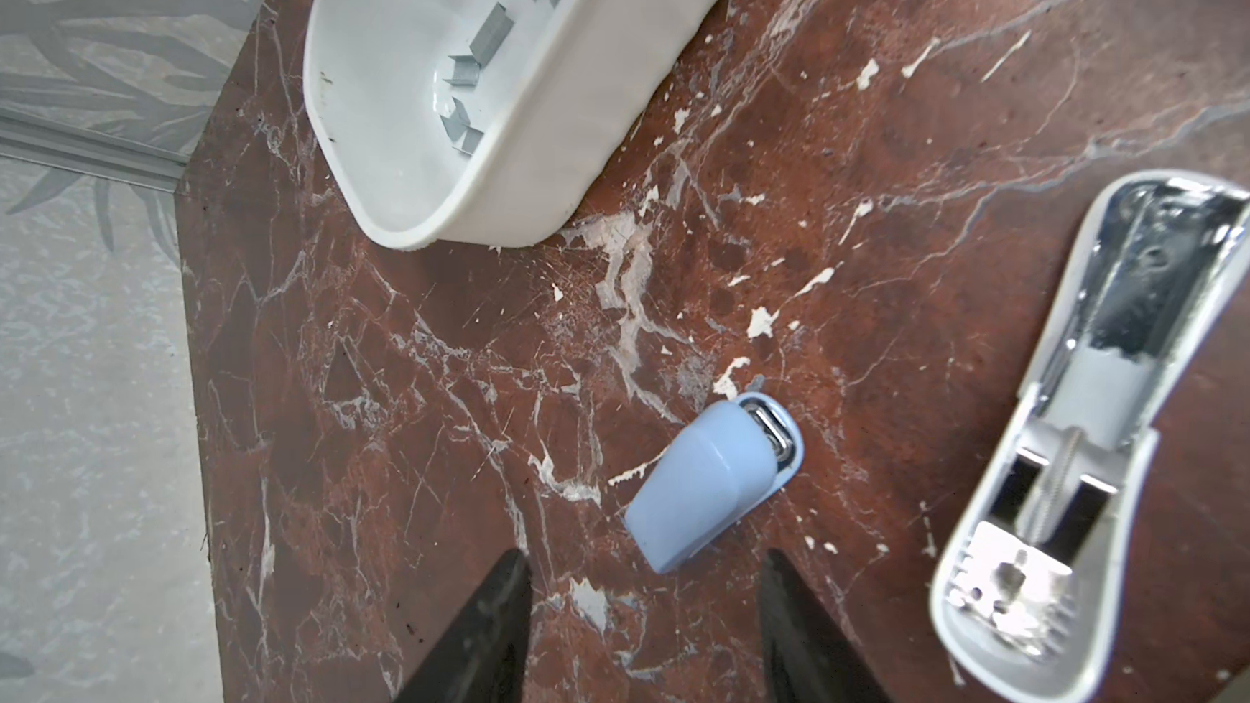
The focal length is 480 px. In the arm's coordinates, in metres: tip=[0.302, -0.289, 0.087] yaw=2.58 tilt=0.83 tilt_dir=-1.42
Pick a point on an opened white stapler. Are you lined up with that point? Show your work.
Opened white stapler: pixel (1091, 436)
Where the gripper would land if lowered vertically: (735, 518)
Error right in the image: about 0.076 m
Error up in the image: about 0.023 m
Image right, in the arm's axes = (cos(yaw), sin(yaw)) = (cos(2.58), sin(2.58)) = (-0.846, 0.533)
Image up, in the arm's axes = (-sin(yaw), cos(yaw)) = (-0.533, -0.846)
Move = error right * image right + error up * image up = 0.076 * (-0.846, 0.533) + 0.023 * (-0.533, -0.846) = (-0.077, 0.021) m
New position = tip + move = (0.302, -0.289) + (-0.077, 0.021) = (0.225, -0.268) m
Distance to move = sqrt((-0.077)^2 + 0.021^2) = 0.080 m
Lined up (within 0.02 m)? 0.080 >= 0.02, so no
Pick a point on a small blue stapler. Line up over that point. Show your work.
Small blue stapler: pixel (710, 481)
Where the gripper would land if lowered vertically: (735, 518)
Error right in the image: about -0.005 m
Error up in the image: about 0.010 m
Image right, in the arm's axes = (cos(yaw), sin(yaw)) = (cos(2.58), sin(2.58)) = (-0.846, 0.533)
Image up, in the arm's axes = (-sin(yaw), cos(yaw)) = (-0.533, -0.846)
Move = error right * image right + error up * image up = -0.005 * (-0.846, 0.533) + 0.010 * (-0.533, -0.846) = (-0.001, -0.011) m
New position = tip + move = (0.302, -0.289) + (-0.001, -0.011) = (0.301, -0.300) m
Distance to move = sqrt((-0.001)^2 + (-0.011)^2) = 0.011 m
Lined up before moving (within 0.02 m)? 0.011 < 0.02, so yes
